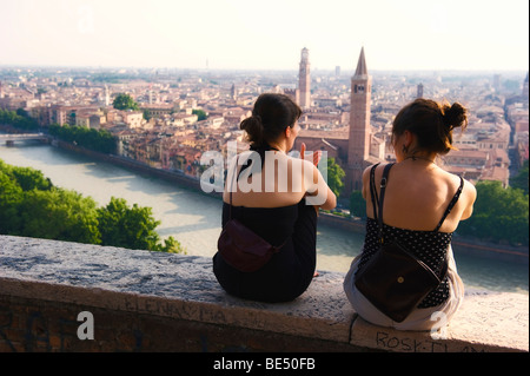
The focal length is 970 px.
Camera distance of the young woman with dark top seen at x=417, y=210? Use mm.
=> 3508 millimetres.
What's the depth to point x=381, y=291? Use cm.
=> 347.8 centimetres.
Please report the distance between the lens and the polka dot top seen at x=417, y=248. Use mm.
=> 3521 millimetres.
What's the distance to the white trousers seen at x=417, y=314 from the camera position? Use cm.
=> 349.8 centimetres.
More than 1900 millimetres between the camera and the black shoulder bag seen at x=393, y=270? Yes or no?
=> Yes.
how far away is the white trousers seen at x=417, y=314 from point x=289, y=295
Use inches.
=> 20.3 inches.
